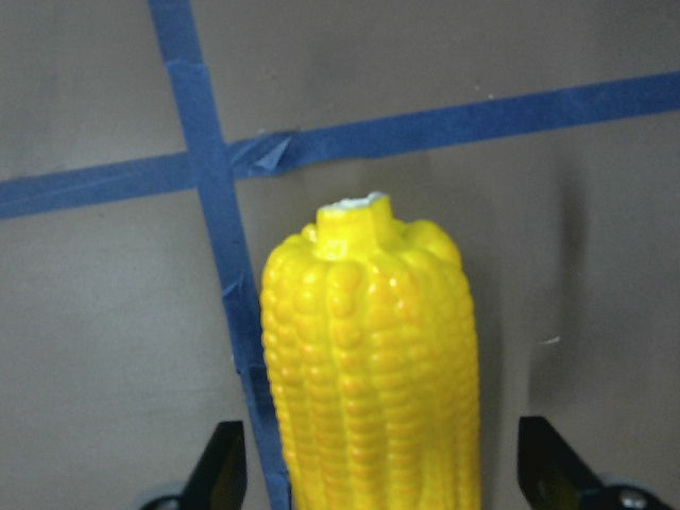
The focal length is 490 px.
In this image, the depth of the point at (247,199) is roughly 5.3 inches.
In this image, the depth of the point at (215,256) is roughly 5.5 inches.
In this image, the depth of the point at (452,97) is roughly 5.1 inches.
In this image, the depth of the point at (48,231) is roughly 5.4 inches.
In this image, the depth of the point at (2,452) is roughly 6.2 inches.
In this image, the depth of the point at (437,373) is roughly 4.2 inches.
